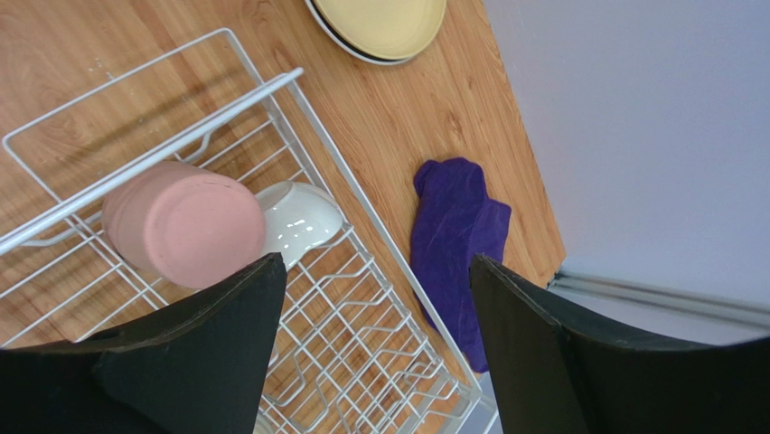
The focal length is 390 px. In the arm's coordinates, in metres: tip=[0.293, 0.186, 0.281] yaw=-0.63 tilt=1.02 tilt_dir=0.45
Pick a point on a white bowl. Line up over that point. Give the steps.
White bowl: pixel (303, 214)
Where the gripper would land: (206, 226)
Error right in the image: about 0.040 m
Error up in the image: about 0.013 m
Image right, in the arm's axes = (cos(yaw), sin(yaw)) = (cos(-0.63), sin(-0.63)) = (0.808, -0.589)
Image up, in the arm's axes = (-sin(yaw), cos(yaw)) = (0.589, 0.808)
Move = error right * image right + error up * image up = 0.040 * (0.808, -0.589) + 0.013 * (0.589, 0.808) = (0.040, -0.013) m
Target = tip + move = (0.293, 0.186) + (0.040, -0.013) = (0.333, 0.173) m
Distance to move = sqrt(0.040^2 + (-0.013)^2) = 0.042 m
Lined up before the move (within 0.02 m)? 0.042 >= 0.02, so no
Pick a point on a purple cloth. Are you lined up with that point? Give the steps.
Purple cloth: pixel (461, 221)
Where the gripper would land: (206, 226)
Error right in the image: about 0.328 m
Error up in the image: about -0.005 m
Image right, in the arm's axes = (cos(yaw), sin(yaw)) = (cos(-0.63), sin(-0.63)) = (0.808, -0.589)
Image up, in the arm's axes = (-sin(yaw), cos(yaw)) = (0.589, 0.808)
Move = error right * image right + error up * image up = 0.328 * (0.808, -0.589) + (-0.005) * (0.589, 0.808) = (0.262, -0.197) m
Target = tip + move = (0.293, 0.186) + (0.262, -0.197) = (0.555, -0.011) m
Distance to move = sqrt(0.262^2 + (-0.197)^2) = 0.328 m
Lined up (within 0.02 m)? 0.328 >= 0.02, so no
